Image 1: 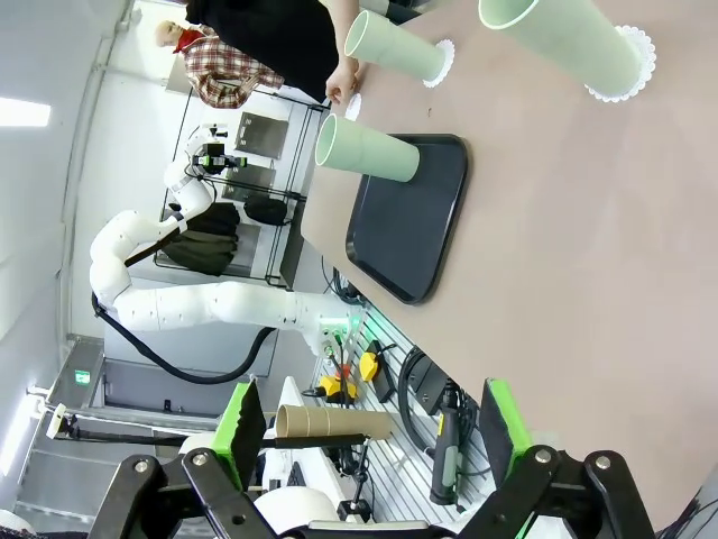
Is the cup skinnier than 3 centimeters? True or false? False.
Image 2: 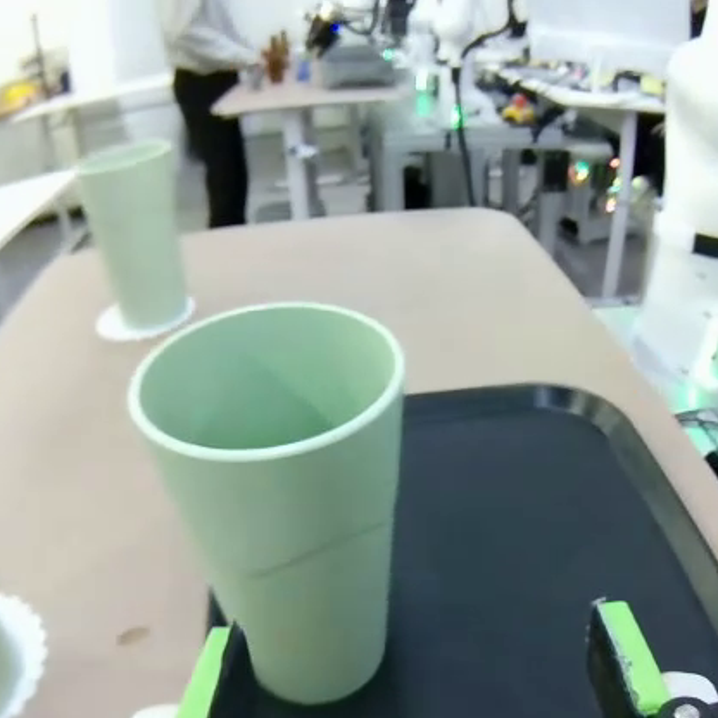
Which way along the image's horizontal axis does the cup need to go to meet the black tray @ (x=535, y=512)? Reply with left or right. Right.
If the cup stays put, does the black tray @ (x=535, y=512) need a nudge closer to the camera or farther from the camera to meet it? Closer.
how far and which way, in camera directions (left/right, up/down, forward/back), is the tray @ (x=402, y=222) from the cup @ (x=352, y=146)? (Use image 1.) Right: 8.2 centimeters / down: 10.3 centimeters / forward: 9.0 centimeters.
